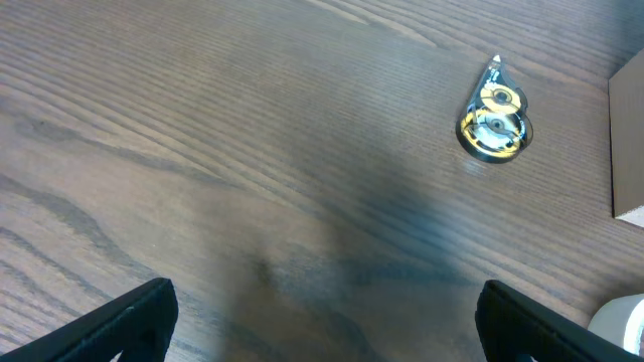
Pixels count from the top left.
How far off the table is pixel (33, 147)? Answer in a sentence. Pixel (33, 147) is 0.0 in above the table.
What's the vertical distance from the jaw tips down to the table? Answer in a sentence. The fingertips are 3.2 in off the table.
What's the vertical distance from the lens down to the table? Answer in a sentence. The lens's height over the table is 7.1 in.
